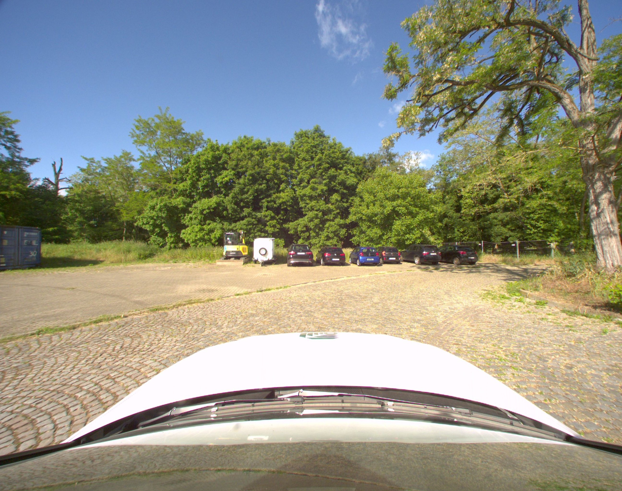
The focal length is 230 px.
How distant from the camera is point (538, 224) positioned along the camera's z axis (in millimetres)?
20796

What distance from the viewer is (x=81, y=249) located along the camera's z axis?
18.8 meters

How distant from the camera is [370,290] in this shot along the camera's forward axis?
778 centimetres

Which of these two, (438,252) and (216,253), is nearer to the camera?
(438,252)

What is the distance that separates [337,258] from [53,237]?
3073cm

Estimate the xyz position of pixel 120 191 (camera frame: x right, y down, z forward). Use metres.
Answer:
(-28.07, -7.46, 33.49)

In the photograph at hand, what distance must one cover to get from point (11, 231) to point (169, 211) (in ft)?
48.0

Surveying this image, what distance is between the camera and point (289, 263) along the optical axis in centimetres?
1660

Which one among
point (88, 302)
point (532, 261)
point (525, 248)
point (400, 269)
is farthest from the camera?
point (525, 248)

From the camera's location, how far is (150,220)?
87.2 feet

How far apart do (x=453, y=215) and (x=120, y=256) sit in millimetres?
45915

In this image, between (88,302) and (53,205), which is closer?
(88,302)

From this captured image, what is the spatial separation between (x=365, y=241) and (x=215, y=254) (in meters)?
18.1

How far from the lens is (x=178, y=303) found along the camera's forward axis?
243 inches

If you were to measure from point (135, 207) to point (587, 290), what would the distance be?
124ft

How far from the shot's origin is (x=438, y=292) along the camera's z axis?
7.69m

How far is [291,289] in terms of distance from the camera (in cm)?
811

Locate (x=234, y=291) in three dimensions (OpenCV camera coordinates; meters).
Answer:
(-2.79, 1.61, 8.04)

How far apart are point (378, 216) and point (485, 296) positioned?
19434 mm

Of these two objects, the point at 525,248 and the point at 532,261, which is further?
the point at 525,248

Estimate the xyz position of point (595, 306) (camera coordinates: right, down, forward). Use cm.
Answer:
(633, 138, 525)

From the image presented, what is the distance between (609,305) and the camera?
517 centimetres

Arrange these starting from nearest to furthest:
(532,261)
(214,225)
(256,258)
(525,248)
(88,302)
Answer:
1. (88,302)
2. (256,258)
3. (532,261)
4. (214,225)
5. (525,248)
